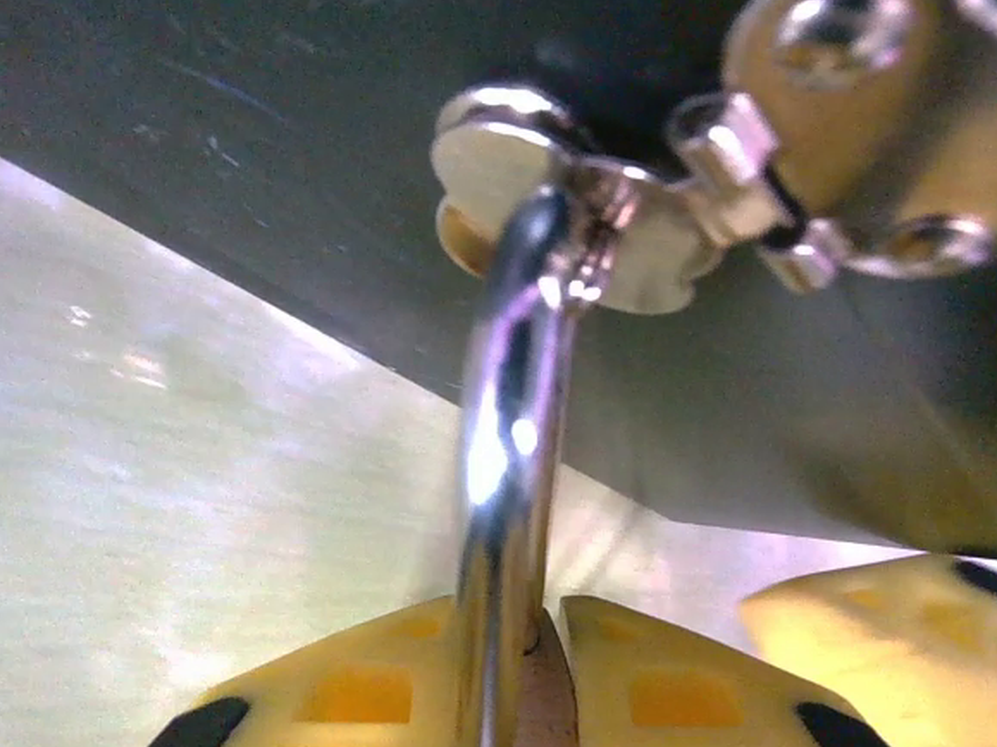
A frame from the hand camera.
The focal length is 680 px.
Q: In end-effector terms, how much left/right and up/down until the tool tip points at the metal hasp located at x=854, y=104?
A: 1.9 centimeters right and 6.7 centimeters up
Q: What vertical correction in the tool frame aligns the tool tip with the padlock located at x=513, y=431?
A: 4.1 centimeters up
